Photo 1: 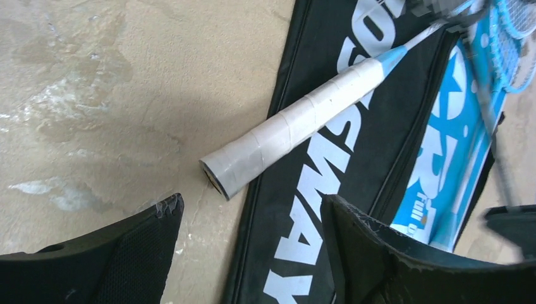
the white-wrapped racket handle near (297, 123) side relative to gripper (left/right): right
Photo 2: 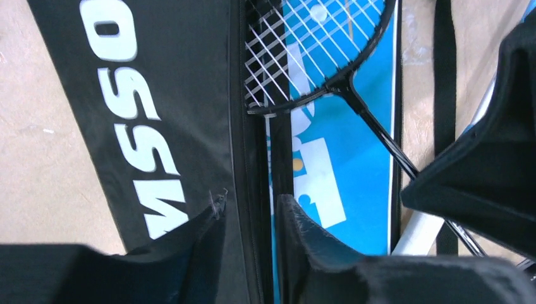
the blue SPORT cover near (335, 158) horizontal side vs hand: right
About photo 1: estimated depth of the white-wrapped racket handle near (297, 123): 7.1 inches
